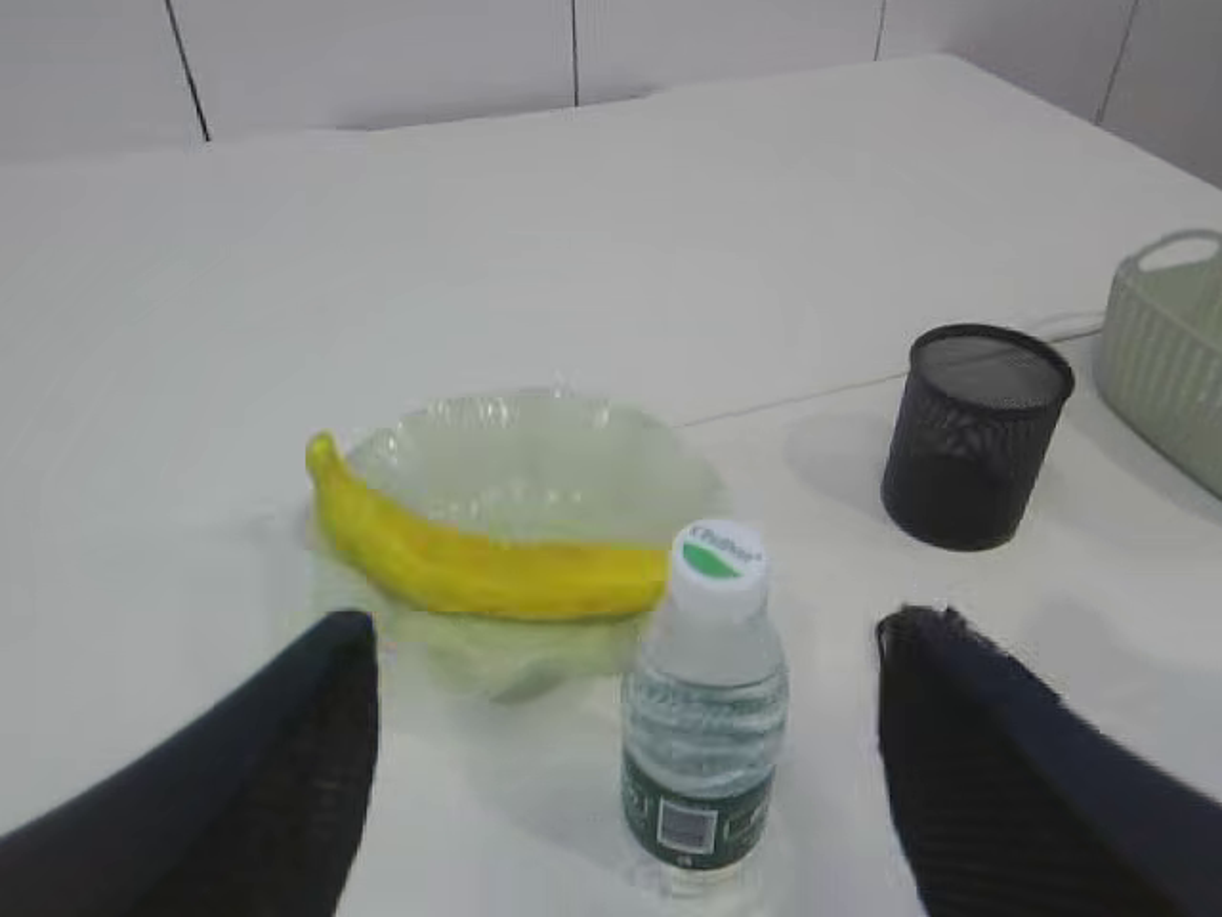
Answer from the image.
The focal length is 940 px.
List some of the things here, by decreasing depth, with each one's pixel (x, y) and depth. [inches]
1. light green basket: [1159, 356], 22.6 in
2. pale green bowl: [527, 465], 22.0 in
3. black mesh cup: [978, 417], 18.9 in
4. yellow banana: [440, 568], 18.7 in
5. clear plastic water bottle: [705, 698], 12.2 in

